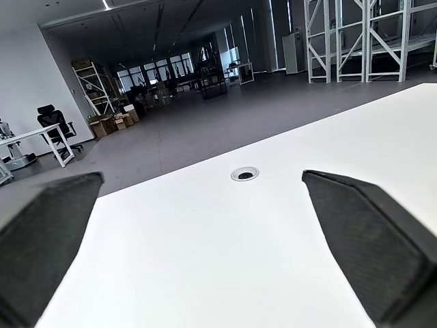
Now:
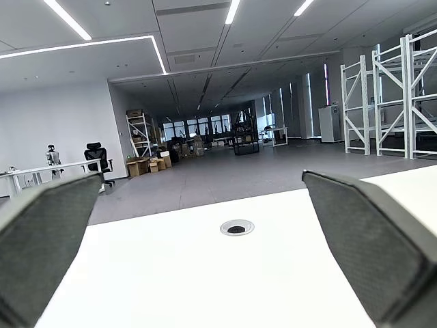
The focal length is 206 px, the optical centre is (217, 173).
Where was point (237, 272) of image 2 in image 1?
[260, 206]
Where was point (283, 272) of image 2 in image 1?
[293, 200]
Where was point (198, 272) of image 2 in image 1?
[229, 212]
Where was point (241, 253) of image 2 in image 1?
[256, 193]
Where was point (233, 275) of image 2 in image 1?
[257, 209]
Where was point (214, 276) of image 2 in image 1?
[243, 212]
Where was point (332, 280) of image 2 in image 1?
hidden
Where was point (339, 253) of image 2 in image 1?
on the gripper
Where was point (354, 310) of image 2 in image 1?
hidden
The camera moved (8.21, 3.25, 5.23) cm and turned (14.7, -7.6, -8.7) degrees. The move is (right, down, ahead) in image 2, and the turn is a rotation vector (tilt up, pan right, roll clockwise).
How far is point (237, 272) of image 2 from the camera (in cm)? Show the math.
Same point in image 1: (260, 206)
Lens distortion: small
Without the rotation = (260, 206) rotated by (-14.7, 7.6, 8.7) degrees = (284, 276)
Parallax in x = 284 − 237 = 47 px
Pixels from centre = 284 − 217 = 67 px
Depth = (focal length × move right − pixels from centre × move ahead) ÷ parallax = (206 × 8.21 − 67 × 5.23) ÷ 47 = (1691.26 − 350.41) ÷ 47 = 1340.85 ÷ 47 = 28.5 cm
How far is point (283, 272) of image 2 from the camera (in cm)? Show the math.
Same point in image 1: (293, 200)
Lens distortion: small
Without the rotation = (293, 200) rotated by (-14.7, 7.6, 8.7) degrees = (324, 276)
Parallax in x = 324 − 283 = 41 px
Pixels from centre = 324 − 217 = 107 px
Depth = (focal length × move right − pixels from centre × move ahead) ÷ parallax = (206 × 8.21 − 107 × 5.23) ÷ 41 = (1691.26 − 559.61) ÷ 41 = 1131.65 ÷ 41 = 27.6 cm
